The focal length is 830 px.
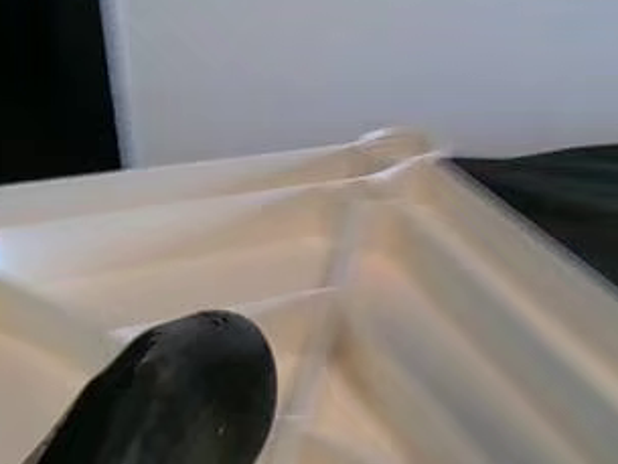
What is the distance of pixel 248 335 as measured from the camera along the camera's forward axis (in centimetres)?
9.7

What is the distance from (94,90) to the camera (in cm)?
61.1

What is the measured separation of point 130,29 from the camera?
0.615 m

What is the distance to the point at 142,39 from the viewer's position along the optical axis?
620mm

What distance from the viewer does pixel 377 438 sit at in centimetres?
32.5

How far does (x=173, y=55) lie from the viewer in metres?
0.630

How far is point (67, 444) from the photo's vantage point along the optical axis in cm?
6.9

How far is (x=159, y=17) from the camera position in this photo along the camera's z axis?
61.7 centimetres
